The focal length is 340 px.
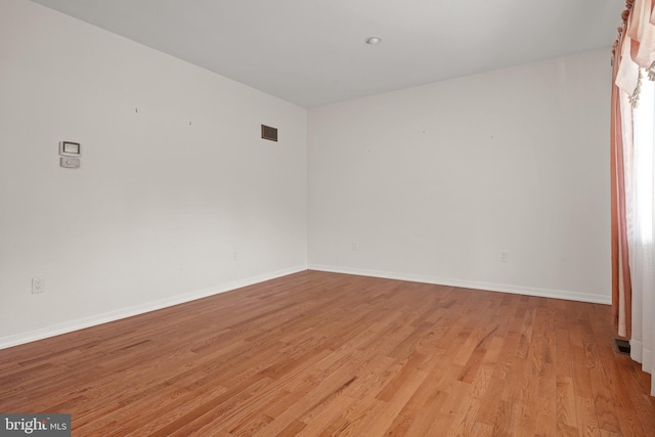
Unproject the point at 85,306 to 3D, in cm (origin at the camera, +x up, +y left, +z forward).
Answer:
(-78, 214, 302)

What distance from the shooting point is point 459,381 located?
2.01 meters

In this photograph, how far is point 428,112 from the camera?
4629 millimetres

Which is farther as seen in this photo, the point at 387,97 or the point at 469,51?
the point at 387,97

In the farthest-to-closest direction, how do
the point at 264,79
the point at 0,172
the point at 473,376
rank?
the point at 264,79, the point at 0,172, the point at 473,376

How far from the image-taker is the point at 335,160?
5477mm

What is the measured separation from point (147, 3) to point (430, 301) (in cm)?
379

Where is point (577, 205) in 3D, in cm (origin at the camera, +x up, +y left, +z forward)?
(14, -272, 371)

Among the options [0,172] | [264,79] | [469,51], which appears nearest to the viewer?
[0,172]

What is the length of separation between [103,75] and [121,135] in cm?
55

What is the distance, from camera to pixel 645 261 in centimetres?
202

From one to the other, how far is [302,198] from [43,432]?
4365 mm

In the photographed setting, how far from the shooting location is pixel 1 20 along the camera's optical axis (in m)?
2.56

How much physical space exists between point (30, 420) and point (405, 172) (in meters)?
4.38

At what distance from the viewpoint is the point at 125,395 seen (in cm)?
188

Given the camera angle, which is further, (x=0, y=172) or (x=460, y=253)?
(x=460, y=253)

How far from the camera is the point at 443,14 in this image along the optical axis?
114 inches

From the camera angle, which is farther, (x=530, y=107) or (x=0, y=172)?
(x=530, y=107)

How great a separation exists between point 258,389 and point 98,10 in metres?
3.19

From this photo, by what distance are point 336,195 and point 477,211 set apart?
2115mm

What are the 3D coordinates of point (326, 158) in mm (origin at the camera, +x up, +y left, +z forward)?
(982, 8, 5559)

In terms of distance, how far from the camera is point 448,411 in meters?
1.71

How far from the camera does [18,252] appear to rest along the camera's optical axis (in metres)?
2.63
